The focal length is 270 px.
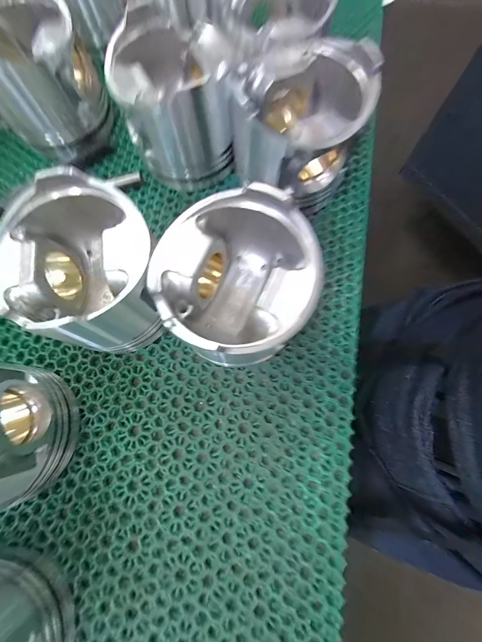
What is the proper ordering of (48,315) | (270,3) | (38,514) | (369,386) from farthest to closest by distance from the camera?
(369,386), (270,3), (38,514), (48,315)

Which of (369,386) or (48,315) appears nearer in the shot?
(48,315)

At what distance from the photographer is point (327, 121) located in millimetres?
209

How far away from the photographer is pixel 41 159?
0.312m

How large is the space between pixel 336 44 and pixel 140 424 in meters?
0.358

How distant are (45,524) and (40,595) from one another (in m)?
0.045

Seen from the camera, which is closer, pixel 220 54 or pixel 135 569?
pixel 135 569

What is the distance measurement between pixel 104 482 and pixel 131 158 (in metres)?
0.335

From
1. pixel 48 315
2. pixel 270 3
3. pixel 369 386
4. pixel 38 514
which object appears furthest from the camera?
pixel 369 386

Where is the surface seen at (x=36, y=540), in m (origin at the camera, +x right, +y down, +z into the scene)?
(-0.163, 0.175, 0.212)

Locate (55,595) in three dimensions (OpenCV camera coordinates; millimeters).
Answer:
(-135, 199, 193)

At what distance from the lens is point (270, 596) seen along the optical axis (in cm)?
20.0

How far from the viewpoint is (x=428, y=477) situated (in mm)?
281

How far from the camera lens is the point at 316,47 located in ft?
0.751

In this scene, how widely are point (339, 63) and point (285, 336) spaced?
24.1cm

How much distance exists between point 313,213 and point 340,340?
0.138m

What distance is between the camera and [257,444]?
0.230 m

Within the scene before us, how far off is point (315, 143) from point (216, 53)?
122 mm

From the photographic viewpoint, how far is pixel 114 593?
20.2 centimetres

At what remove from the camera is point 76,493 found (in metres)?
0.220

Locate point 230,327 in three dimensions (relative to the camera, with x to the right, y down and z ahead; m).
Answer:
(-0.009, 0.006, 0.221)

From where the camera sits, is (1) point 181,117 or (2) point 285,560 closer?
(2) point 285,560

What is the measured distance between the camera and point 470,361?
0.240 meters
